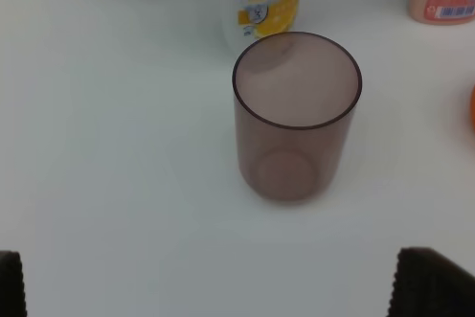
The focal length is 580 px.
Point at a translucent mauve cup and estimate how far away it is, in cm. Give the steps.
Location: (297, 114)
Edge pixels: (296, 32), (296, 202)
Span in pixels = 202 - 32 = 170 px
Physical span ≈ 11.0 cm
Distance from the camera = focal length * physical span / span in pixels = 580 * 11.0 / 170 = 37.5 cm
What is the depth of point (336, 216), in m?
0.382
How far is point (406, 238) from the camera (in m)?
0.370
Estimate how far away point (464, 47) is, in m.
0.461
